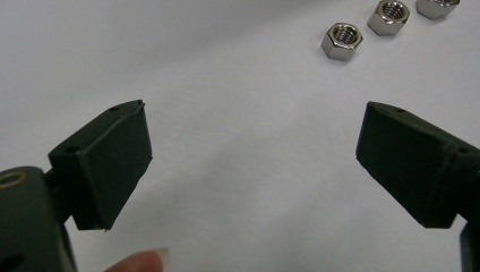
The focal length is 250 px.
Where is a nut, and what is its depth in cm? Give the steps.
Position in the image: (342, 40)
Edges: (327, 32), (354, 50)
Size in the image = sqrt((354 - 327)**2 + (50 - 32)**2) = 32 px
Physical size ~ 2.1 cm
Distance from the camera = focal length * physical size / size in the image = 250 * 2.1 / 32 = 16.4 cm
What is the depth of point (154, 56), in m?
0.163
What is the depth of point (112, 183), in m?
0.071
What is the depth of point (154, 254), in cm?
11.8
